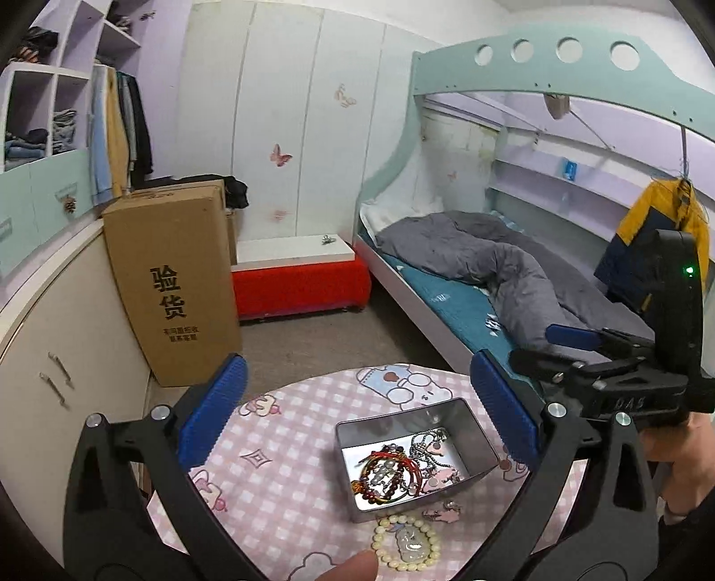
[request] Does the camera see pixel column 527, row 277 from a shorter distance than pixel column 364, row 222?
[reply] Yes.
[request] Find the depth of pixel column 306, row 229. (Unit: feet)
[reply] 5.4
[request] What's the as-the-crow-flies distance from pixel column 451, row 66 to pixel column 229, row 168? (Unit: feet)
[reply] 4.3
